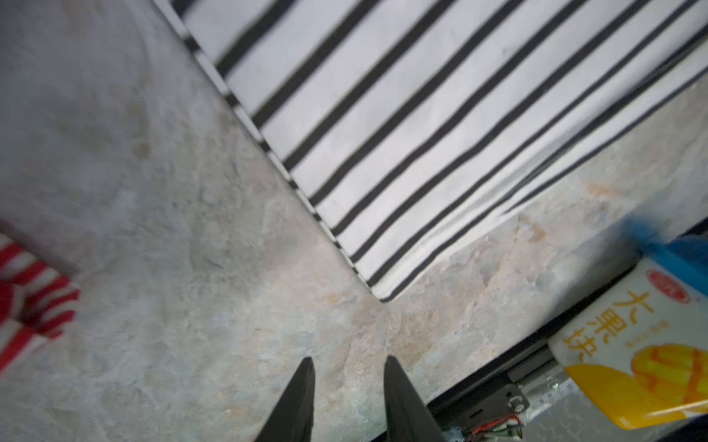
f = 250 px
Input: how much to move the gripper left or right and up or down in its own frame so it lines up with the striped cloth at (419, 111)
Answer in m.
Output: 0.033 meters right, then 0.081 meters up.
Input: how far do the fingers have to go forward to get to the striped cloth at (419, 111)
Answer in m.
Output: 0.061 meters.
